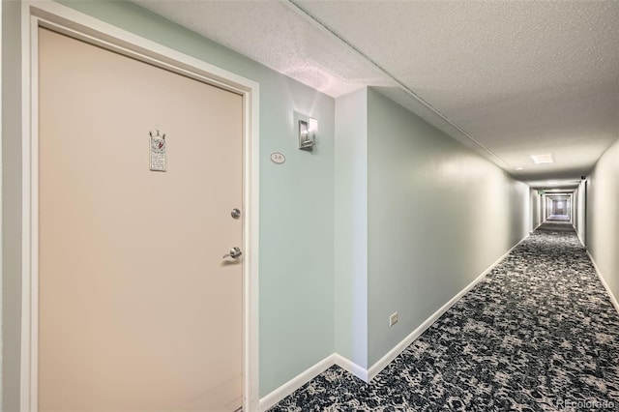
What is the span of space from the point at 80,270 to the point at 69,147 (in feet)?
1.79

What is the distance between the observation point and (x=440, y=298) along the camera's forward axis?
3.13 m

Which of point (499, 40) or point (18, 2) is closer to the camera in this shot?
point (18, 2)

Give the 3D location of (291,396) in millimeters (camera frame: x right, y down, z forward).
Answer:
(-131, 1388, 1821)

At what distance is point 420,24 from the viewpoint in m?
1.29

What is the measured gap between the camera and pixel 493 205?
541cm

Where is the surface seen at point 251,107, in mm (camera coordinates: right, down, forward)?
(-373, -636, 1616)

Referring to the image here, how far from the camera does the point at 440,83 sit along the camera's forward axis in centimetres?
194

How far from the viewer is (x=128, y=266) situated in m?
1.24

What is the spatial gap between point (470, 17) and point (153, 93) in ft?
5.43

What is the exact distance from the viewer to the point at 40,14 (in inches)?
39.1

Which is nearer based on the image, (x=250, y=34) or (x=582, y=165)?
(x=250, y=34)

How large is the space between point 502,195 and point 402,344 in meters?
5.62

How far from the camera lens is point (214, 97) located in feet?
5.01

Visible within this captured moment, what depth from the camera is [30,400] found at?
1.00m

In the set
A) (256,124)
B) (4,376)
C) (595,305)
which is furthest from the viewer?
(595,305)

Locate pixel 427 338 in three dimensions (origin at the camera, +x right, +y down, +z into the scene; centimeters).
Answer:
(124, 138, 260)

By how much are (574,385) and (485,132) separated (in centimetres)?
265

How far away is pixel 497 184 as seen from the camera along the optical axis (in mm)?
5688

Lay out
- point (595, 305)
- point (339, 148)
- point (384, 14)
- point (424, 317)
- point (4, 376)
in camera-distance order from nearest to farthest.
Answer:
1. point (4, 376)
2. point (384, 14)
3. point (339, 148)
4. point (424, 317)
5. point (595, 305)

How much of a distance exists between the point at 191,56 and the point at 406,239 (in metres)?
2.26

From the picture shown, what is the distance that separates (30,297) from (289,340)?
56.3 inches

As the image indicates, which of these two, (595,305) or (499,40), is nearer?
(499,40)
